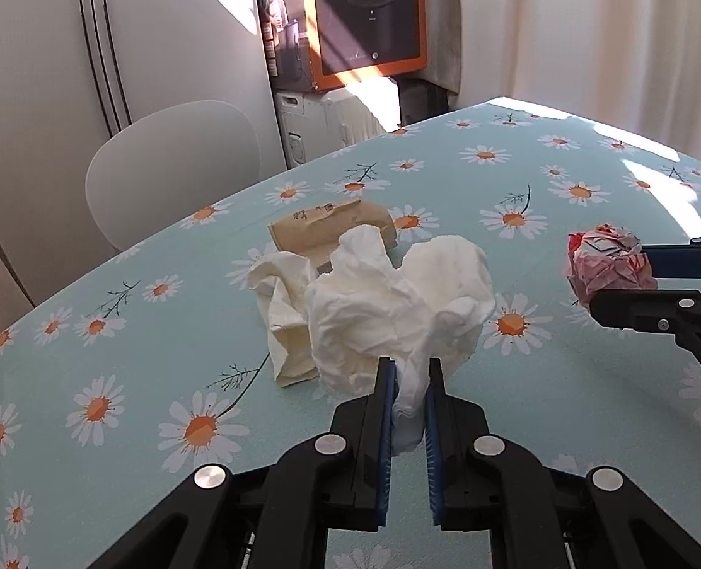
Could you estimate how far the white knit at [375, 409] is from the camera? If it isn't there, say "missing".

missing

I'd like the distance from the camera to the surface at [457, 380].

~21.4 cm

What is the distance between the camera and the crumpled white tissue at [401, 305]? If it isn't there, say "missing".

~12.4 cm

